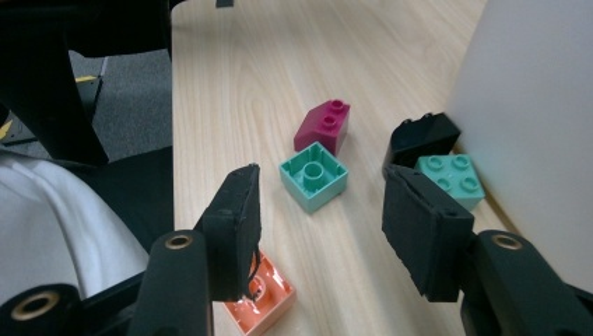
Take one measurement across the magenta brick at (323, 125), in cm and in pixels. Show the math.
True span ≈ 3.1 cm
Edges: (303, 123), (346, 128)
Span in pixels = sqrt((346 - 303)^2 + (128 - 123)^2) = 43 px
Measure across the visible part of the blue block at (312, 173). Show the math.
True span ≈ 3.6 cm
Edges: (298, 153), (331, 199)
Span in pixels = sqrt((331 - 298)^2 + (199 - 153)^2) = 57 px
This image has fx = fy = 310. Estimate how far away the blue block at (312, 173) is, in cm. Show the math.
Distance from the camera = focal length * true span / span in pixels = 310 * 3.6 / 57 = 19.6 cm
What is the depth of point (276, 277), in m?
0.16
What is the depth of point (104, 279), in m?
0.21
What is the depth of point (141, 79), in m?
1.28
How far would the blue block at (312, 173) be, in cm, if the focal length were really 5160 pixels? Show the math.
Distance from the camera = focal length * true span / span in pixels = 5160 * 3.6 / 57 = 325.9 cm
